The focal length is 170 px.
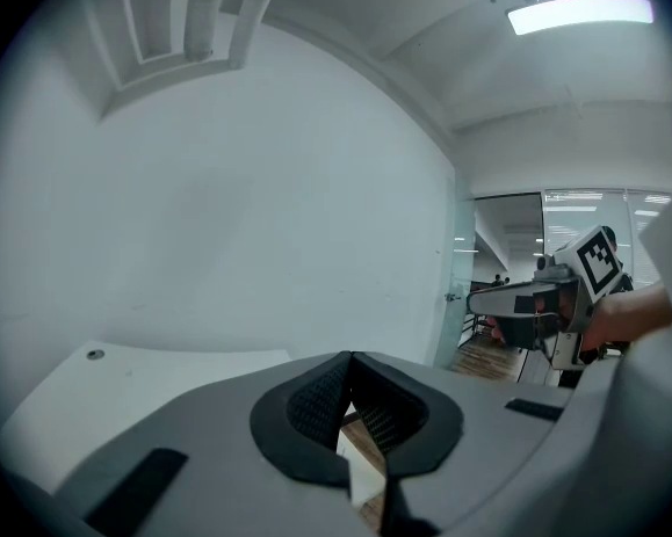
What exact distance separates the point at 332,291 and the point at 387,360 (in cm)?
79.7

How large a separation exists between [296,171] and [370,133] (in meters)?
0.606

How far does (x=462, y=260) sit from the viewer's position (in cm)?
164.3

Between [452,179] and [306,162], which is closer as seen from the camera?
[306,162]

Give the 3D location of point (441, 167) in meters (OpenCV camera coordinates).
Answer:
(1.060, -1.035, 1.448)

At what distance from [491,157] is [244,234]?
2884 mm

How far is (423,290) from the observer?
135.5 cm

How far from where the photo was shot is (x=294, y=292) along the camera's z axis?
773mm

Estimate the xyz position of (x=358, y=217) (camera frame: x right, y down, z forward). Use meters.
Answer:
(0.119, -0.280, 0.927)

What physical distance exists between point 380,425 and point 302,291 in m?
0.747

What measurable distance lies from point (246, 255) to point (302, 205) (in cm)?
32.2

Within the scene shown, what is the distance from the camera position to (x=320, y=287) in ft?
2.770

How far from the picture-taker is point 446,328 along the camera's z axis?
5.035ft

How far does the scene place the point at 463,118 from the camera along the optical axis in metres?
1.595

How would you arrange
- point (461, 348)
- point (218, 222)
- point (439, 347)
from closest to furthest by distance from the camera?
point (218, 222), point (439, 347), point (461, 348)

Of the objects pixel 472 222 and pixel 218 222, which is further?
pixel 472 222

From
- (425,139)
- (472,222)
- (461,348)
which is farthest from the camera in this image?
(461,348)

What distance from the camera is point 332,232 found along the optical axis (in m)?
0.854

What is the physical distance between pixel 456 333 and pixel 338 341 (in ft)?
5.247

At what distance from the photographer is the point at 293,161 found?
2.326 feet

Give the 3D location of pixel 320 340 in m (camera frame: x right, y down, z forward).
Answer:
(-0.080, 0.370, 0.864)

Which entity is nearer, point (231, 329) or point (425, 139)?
point (231, 329)

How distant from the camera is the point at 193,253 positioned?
21.46 inches
